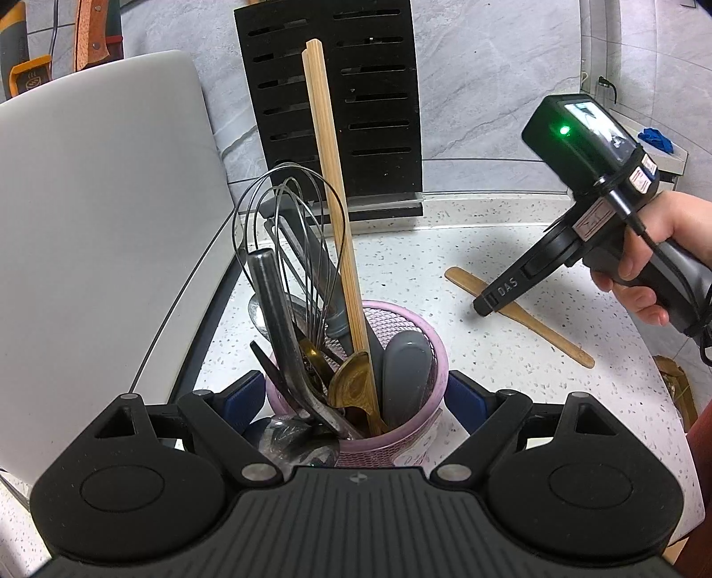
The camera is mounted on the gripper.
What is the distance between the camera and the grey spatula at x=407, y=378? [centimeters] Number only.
13.2

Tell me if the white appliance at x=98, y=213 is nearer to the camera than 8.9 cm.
No.

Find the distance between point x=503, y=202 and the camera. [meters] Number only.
0.364

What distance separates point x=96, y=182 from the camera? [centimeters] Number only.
15.3

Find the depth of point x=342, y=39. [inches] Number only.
8.8

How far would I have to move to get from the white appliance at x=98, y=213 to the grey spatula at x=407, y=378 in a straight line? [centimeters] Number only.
20.6

